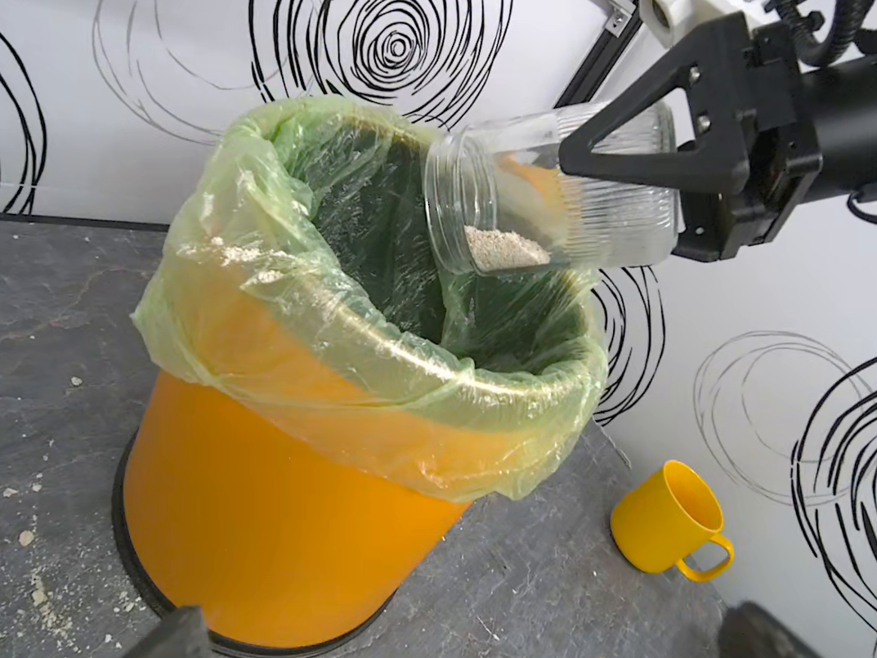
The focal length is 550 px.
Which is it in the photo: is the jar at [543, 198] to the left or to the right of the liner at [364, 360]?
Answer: Right
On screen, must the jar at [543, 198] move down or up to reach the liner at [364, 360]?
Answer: Down
